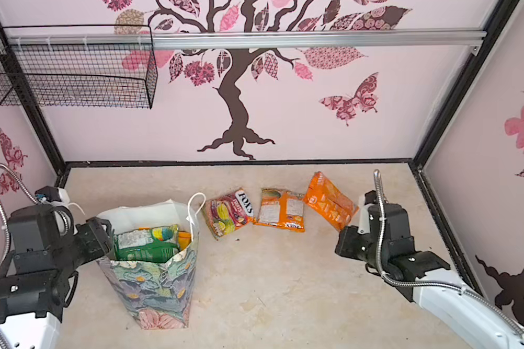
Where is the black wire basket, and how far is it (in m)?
(57, 64), 0.961 m
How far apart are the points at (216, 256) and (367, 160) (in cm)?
61.3
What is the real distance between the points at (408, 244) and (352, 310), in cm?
32.0
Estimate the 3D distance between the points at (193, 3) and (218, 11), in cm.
6.1
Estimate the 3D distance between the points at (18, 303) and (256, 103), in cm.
84.8
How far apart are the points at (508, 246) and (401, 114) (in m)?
0.502
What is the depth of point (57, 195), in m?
0.650
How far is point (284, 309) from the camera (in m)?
0.924
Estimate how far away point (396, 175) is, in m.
1.212
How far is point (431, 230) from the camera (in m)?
1.075
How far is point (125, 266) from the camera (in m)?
0.719
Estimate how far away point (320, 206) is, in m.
0.858
